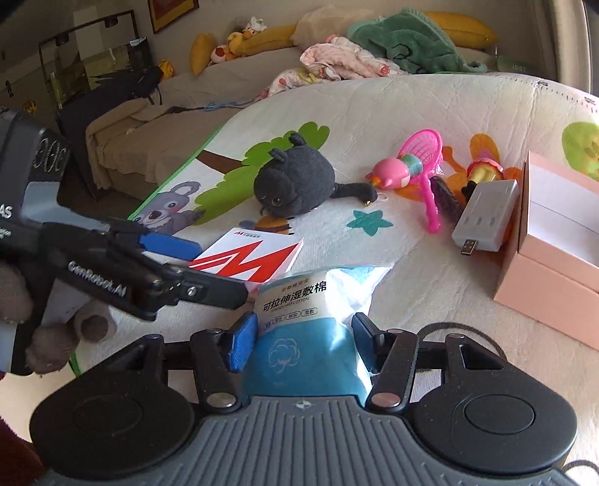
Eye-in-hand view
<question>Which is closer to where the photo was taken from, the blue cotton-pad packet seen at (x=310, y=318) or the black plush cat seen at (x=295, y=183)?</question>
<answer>blue cotton-pad packet</answer>
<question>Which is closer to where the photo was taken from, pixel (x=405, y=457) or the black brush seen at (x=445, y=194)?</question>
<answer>pixel (x=405, y=457)</answer>
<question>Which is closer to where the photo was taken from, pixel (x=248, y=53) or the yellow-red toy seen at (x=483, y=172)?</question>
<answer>yellow-red toy seen at (x=483, y=172)</answer>
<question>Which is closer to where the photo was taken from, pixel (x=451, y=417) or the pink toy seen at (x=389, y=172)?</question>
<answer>pixel (x=451, y=417)</answer>
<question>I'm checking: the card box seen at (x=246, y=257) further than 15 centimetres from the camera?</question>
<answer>yep</answer>
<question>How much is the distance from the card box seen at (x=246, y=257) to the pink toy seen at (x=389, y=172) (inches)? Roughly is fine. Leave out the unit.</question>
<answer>7</answer>
